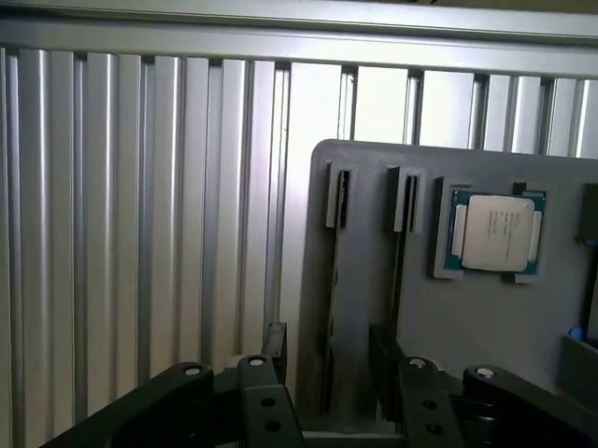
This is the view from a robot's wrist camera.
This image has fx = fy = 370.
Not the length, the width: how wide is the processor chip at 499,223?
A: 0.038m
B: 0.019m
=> A
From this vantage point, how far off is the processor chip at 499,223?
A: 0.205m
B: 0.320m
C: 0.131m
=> A
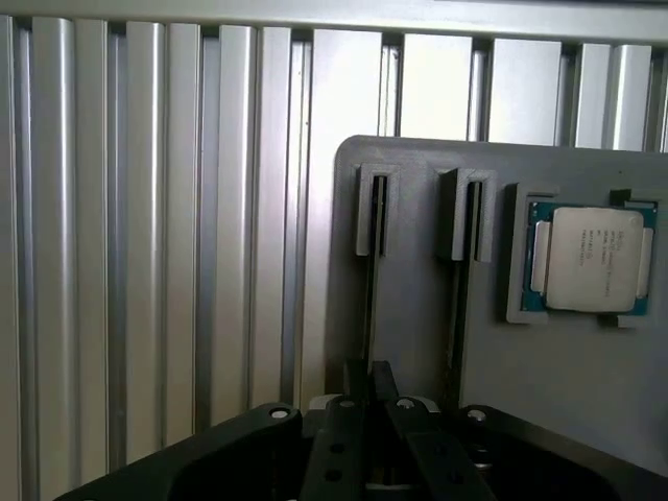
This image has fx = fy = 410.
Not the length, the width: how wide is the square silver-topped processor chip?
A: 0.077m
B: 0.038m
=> B
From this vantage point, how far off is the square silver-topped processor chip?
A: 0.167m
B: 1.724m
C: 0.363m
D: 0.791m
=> A
